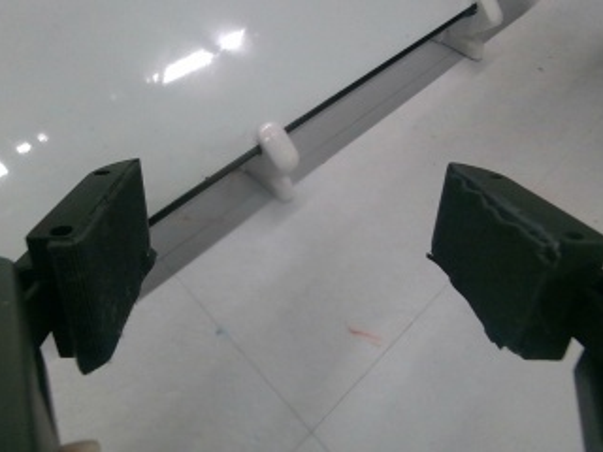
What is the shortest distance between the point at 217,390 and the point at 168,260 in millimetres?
59

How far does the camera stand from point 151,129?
15.0cm

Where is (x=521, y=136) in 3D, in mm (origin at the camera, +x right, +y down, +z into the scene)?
(122, -50, 238)

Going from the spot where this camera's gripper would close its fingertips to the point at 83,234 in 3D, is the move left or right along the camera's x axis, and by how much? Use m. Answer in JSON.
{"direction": "left", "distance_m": 0.035}

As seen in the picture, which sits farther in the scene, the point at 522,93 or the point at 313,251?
the point at 522,93

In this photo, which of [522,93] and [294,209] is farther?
[522,93]

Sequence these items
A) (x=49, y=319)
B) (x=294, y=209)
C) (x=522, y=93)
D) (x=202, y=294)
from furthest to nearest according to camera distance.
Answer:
(x=522, y=93) > (x=294, y=209) > (x=202, y=294) > (x=49, y=319)

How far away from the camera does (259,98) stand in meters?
0.17

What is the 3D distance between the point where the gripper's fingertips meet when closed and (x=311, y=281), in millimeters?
74

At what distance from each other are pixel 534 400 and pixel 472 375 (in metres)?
0.02

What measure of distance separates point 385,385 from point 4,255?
14.0cm

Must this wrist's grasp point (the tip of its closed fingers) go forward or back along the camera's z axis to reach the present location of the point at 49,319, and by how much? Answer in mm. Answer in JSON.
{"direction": "back", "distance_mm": 35}

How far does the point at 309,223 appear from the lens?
192mm

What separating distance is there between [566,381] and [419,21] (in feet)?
0.60

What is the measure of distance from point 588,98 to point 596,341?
0.24m

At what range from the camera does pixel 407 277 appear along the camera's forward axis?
0.18 m

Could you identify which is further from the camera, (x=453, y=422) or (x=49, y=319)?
(x=453, y=422)

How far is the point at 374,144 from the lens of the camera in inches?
8.83

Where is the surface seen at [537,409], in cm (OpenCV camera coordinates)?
(8.6, 6.7, 15.6)

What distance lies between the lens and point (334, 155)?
0.713ft

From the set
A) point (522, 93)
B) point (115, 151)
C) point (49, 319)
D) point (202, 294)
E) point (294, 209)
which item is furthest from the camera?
point (522, 93)

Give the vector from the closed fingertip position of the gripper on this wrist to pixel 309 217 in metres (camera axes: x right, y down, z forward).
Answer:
(0.008, 0.001, 0.087)

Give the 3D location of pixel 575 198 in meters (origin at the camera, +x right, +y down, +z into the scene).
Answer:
(0.136, -0.014, 0.215)

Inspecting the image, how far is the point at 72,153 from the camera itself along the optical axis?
0.14m

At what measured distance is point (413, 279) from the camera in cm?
18.1

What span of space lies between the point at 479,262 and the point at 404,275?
0.09 metres

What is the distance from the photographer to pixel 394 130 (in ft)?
0.76
